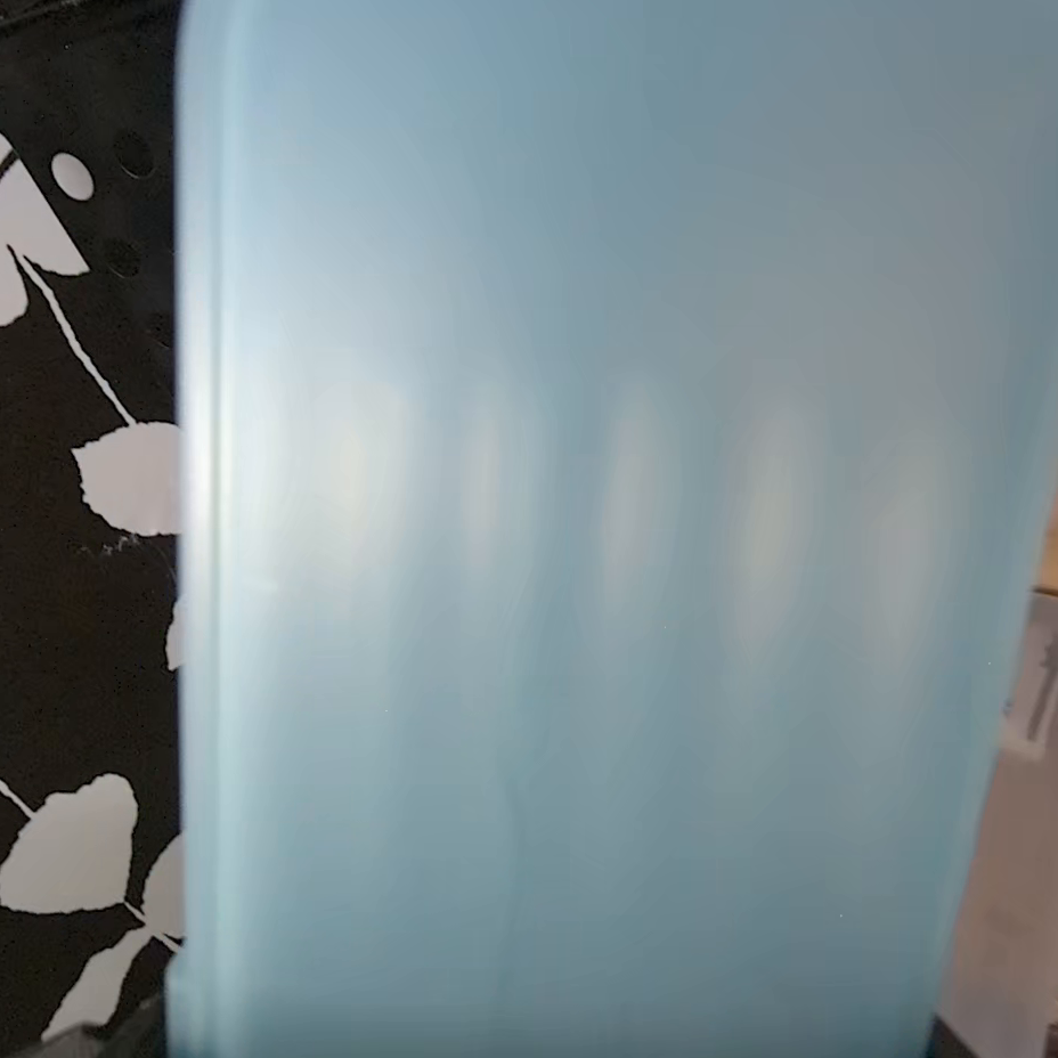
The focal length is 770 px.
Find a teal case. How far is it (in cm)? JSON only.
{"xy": [651, 164], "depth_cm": 5.6}
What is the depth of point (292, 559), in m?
0.06
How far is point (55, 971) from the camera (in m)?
0.55
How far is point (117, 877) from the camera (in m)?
0.57
